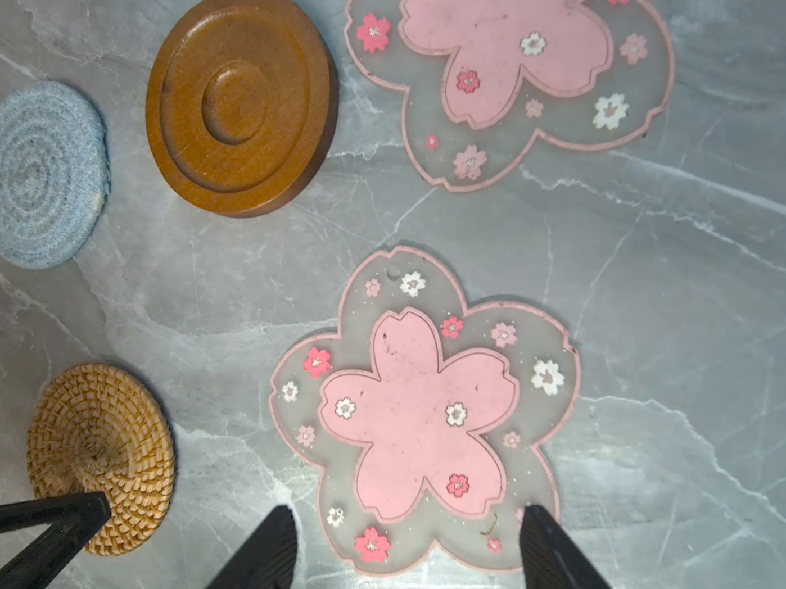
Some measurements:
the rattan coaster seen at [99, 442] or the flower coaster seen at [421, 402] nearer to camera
flower coaster
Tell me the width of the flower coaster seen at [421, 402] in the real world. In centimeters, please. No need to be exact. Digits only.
15
